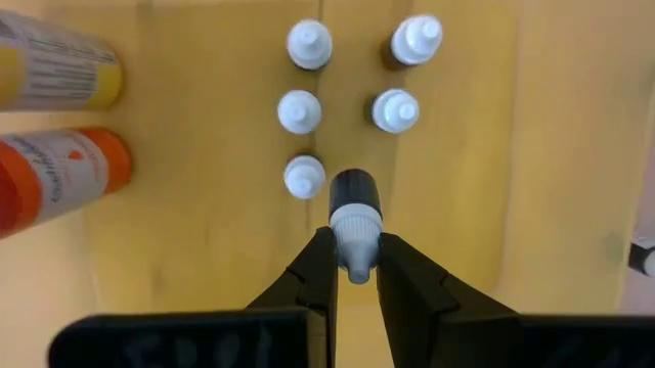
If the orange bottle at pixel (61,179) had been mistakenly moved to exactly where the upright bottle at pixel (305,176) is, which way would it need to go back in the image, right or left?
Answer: left
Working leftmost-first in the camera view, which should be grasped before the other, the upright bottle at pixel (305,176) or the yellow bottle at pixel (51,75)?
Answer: the yellow bottle
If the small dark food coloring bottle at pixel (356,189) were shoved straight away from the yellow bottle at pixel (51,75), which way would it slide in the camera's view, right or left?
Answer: right
